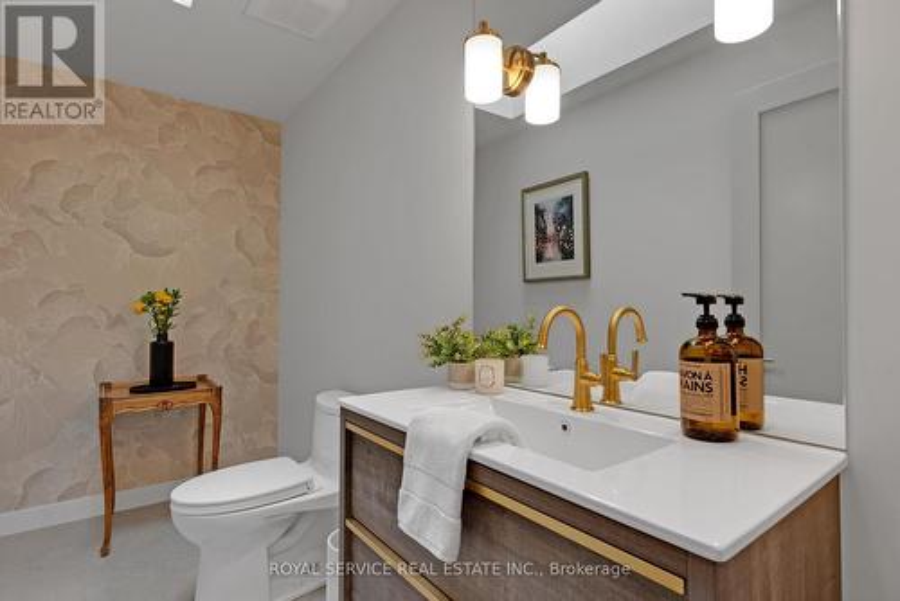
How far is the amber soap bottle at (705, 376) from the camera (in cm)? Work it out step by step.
Edges: (705, 293), (709, 441)
True span ≈ 28.0 cm
Apparent span = √((709 − 705)² + (441 − 293)²) = 148 px
Focal length ≈ 470 px
Distance = focal length × true span ÷ apparent span = 470 × 28.0 ÷ 148 = 88.9 cm
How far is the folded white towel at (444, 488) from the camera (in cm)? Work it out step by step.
Edges: (493, 413), (422, 547)
True span ≈ 29.3 cm
Apparent span = √((493 − 422)² + (547 − 413)²) = 152 px
Distance = focal length × true span ÷ apparent span = 470 × 29.3 ÷ 152 = 90.6 cm
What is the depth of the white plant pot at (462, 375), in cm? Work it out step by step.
Edges: (460, 362), (460, 389)
True span ≈ 8.6 cm
Apparent span = 389 − 362 = 27 px
Distance = focal length × true span ÷ apparent span = 470 × 8.6 ÷ 27 = 149.7 cm
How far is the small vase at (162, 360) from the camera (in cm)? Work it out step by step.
Edges: (161, 333), (161, 387)
True span ≈ 27.0 cm
Apparent span = 387 − 333 = 54 px
Distance = focal length × true span ÷ apparent span = 470 × 27.0 ÷ 54 = 235.0 cm
